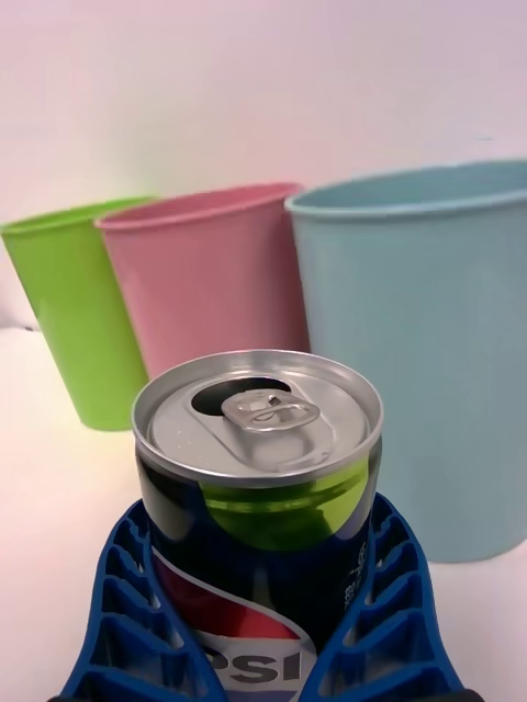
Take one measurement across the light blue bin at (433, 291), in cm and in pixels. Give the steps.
Real size ≈ 26.4 cm
Edge pixels: (405, 173), (445, 560)
Size in pixels = √((445 - 405)² + (560 - 173)²) = 389 px
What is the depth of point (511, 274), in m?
0.193
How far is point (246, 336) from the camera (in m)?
0.318
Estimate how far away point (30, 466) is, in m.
0.452
